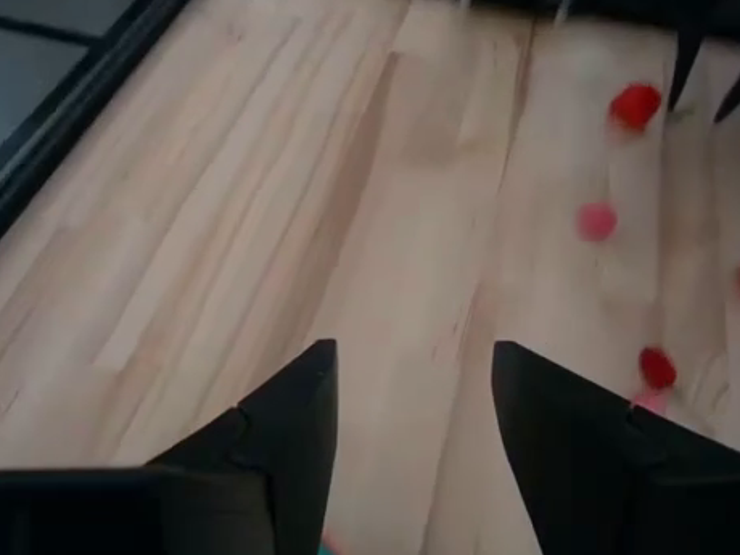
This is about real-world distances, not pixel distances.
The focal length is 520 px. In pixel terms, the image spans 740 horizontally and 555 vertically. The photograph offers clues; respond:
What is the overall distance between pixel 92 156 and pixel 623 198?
1.558 feet

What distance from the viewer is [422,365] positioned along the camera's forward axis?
36.6 centimetres

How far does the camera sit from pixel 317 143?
0.48 metres

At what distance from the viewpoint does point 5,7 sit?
2096 mm

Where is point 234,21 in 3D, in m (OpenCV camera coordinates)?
(-0.153, -0.288, 0.583)

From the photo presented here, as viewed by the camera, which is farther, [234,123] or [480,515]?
[234,123]

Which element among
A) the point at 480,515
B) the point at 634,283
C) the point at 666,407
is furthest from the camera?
the point at 634,283

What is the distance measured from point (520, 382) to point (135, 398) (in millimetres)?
329

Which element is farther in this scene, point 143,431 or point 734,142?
point 734,142

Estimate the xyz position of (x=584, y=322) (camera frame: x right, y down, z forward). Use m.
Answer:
(0.158, 0.033, 0.383)

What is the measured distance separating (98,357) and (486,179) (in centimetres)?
34.0

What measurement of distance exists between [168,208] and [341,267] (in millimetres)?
161

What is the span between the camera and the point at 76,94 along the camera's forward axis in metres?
0.50

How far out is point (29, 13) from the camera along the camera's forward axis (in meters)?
2.08

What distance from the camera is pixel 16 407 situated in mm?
350

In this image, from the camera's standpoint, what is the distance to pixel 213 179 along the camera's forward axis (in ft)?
1.50

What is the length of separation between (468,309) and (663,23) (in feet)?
1.44

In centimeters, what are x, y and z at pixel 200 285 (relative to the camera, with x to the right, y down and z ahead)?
(-13.1, 0.6, 40.0)

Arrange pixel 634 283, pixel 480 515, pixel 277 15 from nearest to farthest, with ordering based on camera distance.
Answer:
1. pixel 480 515
2. pixel 634 283
3. pixel 277 15

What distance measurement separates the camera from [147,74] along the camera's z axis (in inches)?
21.09

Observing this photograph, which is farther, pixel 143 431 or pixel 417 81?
pixel 417 81

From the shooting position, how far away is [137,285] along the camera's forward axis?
40.1 centimetres

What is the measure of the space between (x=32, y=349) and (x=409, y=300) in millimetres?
276
